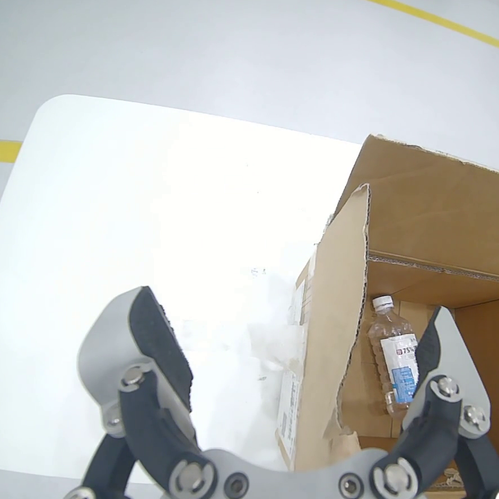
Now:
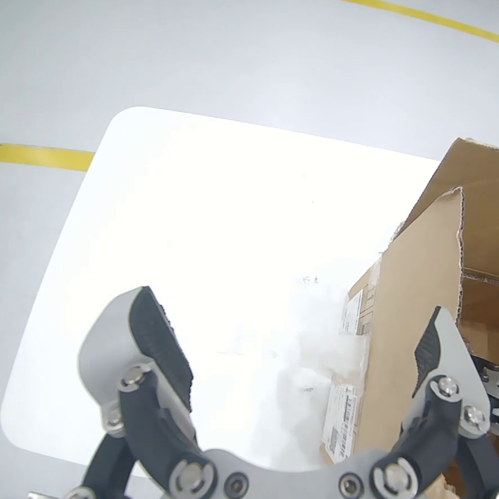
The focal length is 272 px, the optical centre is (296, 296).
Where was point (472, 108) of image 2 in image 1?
[419, 92]
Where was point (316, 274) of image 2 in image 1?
[264, 265]
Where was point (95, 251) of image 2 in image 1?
[26, 253]
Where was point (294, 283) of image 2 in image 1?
[242, 275]
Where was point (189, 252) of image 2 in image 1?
[130, 249]
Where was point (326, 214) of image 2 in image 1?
[271, 204]
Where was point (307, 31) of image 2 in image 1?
[253, 9]
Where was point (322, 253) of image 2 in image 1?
[268, 244]
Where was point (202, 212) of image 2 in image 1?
[141, 206]
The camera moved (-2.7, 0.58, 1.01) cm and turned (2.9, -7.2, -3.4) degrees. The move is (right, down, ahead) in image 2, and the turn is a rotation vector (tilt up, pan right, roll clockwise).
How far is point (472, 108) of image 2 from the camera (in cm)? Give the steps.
Same point in image 1: (419, 92)
Lens distortion: too large to triangulate
Depth ~ 139.6 cm
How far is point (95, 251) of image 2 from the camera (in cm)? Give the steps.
Same point in image 1: (26, 253)
Lens distortion: too large to triangulate
Depth ~ 41.6 cm
